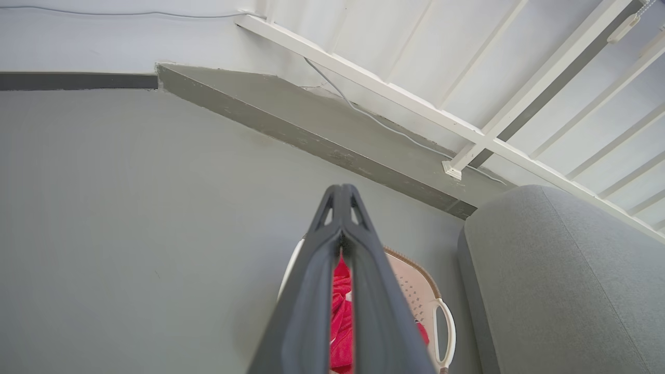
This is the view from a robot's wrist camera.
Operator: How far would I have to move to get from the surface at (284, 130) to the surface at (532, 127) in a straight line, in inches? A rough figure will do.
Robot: Straight line: 38 in.
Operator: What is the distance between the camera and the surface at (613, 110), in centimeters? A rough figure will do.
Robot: It's 77 cm away.
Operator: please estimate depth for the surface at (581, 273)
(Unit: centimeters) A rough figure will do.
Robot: Maybe 41 cm.
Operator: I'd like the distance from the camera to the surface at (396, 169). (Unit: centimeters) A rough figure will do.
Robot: Depth: 82 cm.
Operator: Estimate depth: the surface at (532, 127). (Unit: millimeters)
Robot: About 983 mm.
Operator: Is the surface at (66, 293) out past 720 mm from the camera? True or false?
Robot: False
